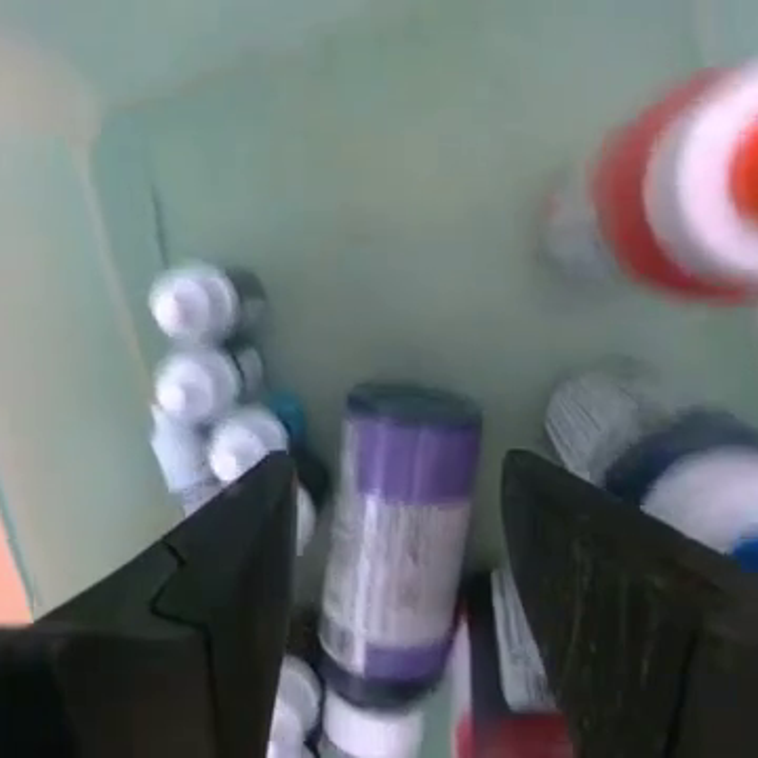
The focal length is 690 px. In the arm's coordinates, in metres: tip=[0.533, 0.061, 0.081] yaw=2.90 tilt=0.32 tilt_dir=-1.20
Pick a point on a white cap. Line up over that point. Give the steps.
White cap: pixel (249, 434)
Spot straight below the gripper: (416, 450)
Gap right in the picture ≈ -0.039 m
Gap up in the picture ≈ 0.001 m
Picture right, in the arm's axes = (cos(yaw), sin(yaw)) = (cos(2.90), sin(2.90)) = (-0.971, 0.239)
Picture up, in the arm's axes = (-sin(yaw), cos(yaw)) = (-0.239, -0.971)
Move = gap right × picture right + gap up × picture up = -0.039 × (-0.971, 0.239) + 0.001 × (-0.239, -0.971) = (0.038, -0.010) m
Goal = tip + move = (0.533, 0.061) + (0.038, -0.010) = (0.571, 0.051) m
Length of the move = √(0.038² + (-0.010)²) = 0.039 m
Already lined up (within 0.02 m)? 0.039 ≥ 0.02, so no
